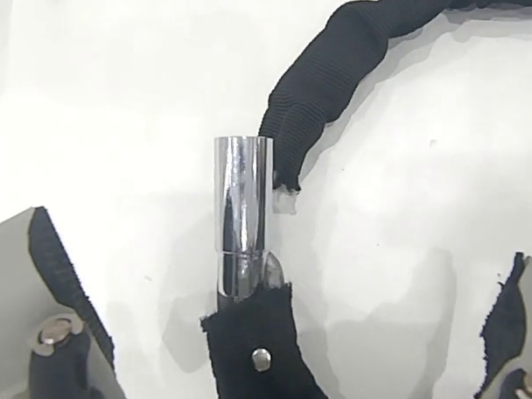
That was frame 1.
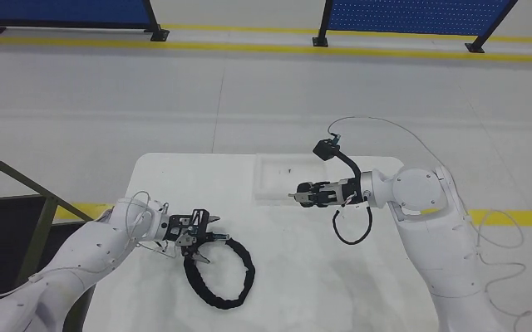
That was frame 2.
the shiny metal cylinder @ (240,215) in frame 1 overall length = 0.050 meters
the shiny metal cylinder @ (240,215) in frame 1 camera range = 0.130 meters
